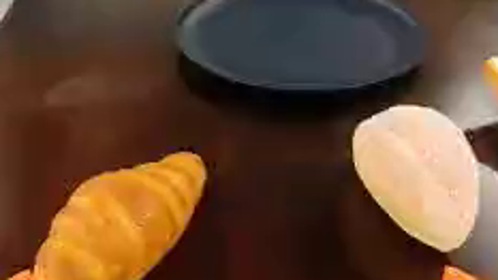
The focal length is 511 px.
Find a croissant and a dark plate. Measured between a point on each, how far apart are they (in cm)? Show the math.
Croissant: at (118, 229), depth: about 28.3 cm
Dark plate: at (300, 39), depth: about 53.2 cm
Offset across the image: about 21.9 cm
Depth offset = 53.2 - 28.3 = 24.9 cm
Distance = sqrt(offset across the image^2 + depth offset^2) = sqrt(21.9^2 + 24.9^2) = 33.2 cm
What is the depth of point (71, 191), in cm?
36.5
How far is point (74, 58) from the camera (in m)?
0.51
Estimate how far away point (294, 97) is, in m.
0.46
